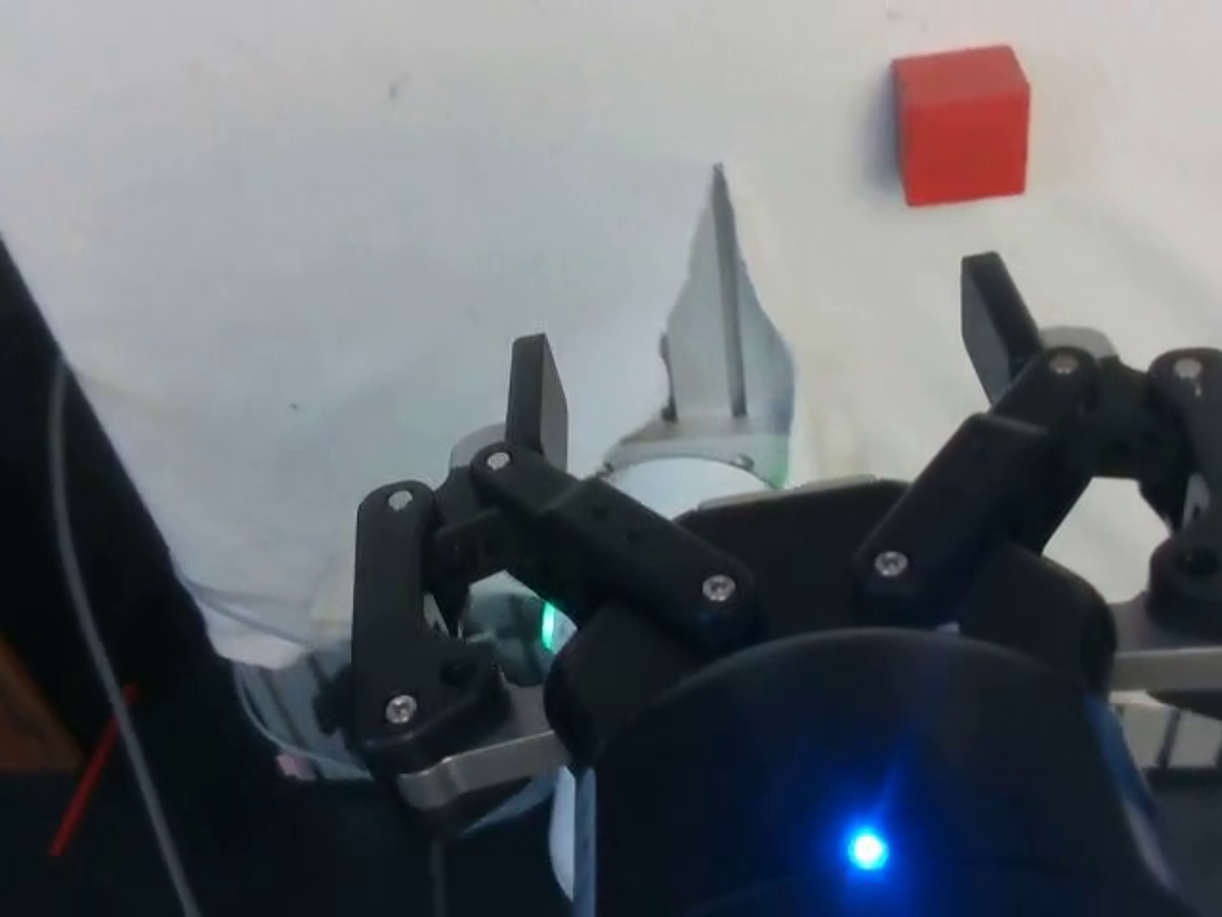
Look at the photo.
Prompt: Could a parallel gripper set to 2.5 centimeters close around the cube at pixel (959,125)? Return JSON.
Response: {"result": false}

